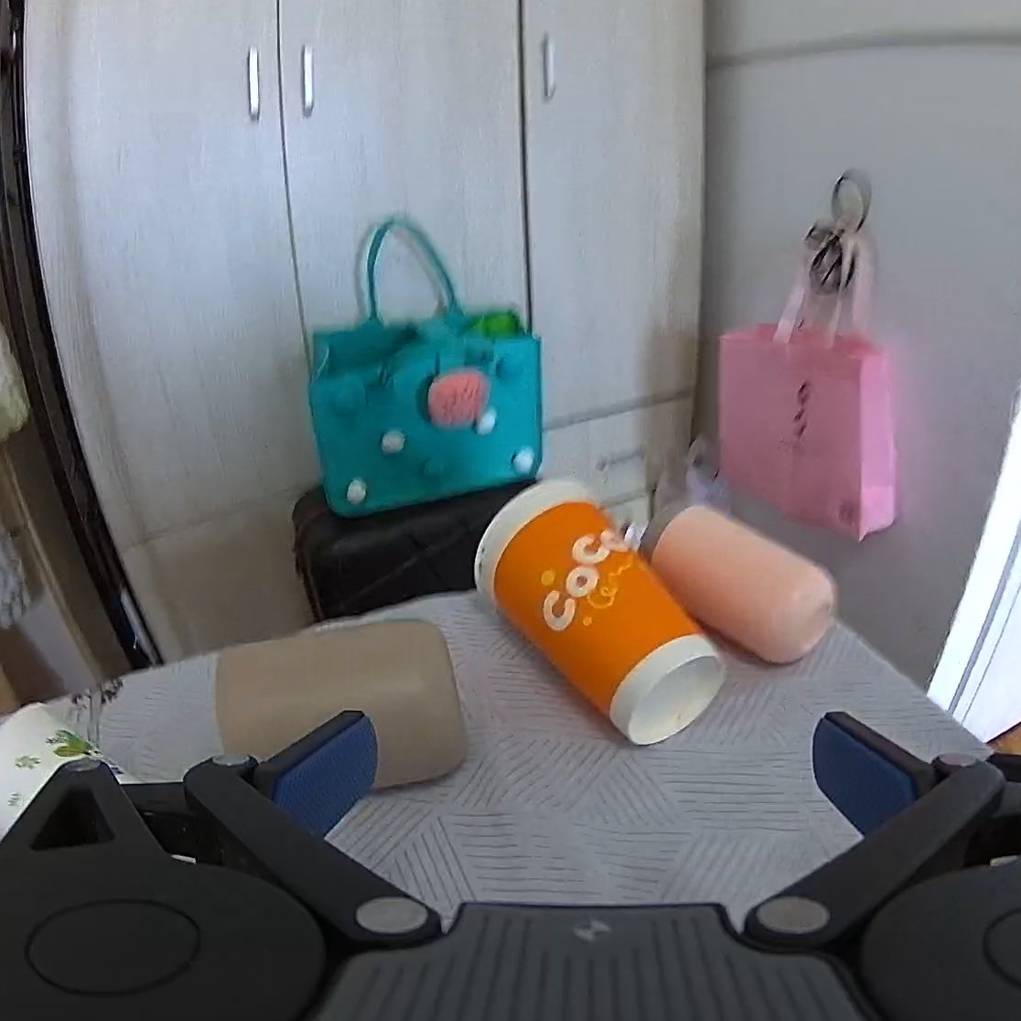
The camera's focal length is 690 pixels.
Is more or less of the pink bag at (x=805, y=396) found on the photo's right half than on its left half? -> more
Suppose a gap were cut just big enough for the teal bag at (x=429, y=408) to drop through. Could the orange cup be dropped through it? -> yes
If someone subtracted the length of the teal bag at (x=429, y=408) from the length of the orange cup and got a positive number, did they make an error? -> yes
